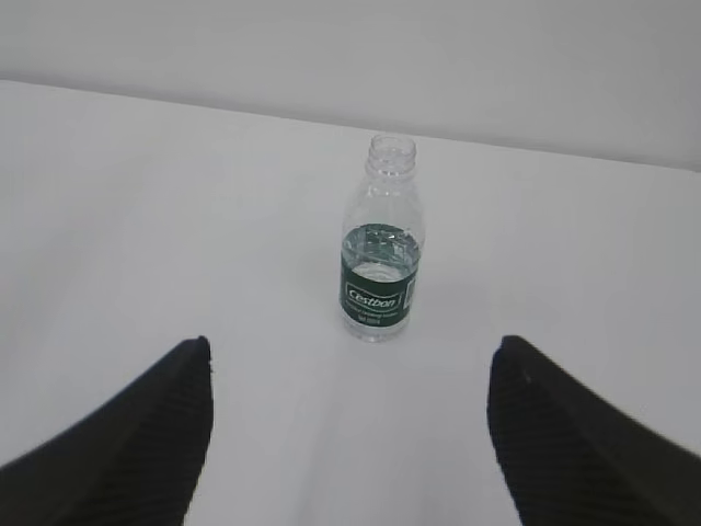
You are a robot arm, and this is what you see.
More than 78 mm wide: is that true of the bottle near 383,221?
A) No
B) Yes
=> A
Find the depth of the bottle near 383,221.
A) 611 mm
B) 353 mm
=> B
